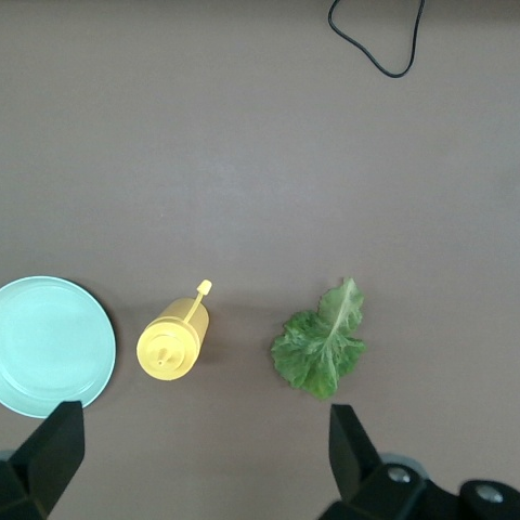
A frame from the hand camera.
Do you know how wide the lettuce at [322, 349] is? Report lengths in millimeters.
105 mm
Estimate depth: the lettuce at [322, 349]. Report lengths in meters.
0.58 m
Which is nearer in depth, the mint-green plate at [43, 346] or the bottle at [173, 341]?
the bottle
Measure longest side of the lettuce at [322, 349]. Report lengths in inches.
6 in
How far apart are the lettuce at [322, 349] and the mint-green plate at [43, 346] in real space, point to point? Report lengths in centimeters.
39 cm
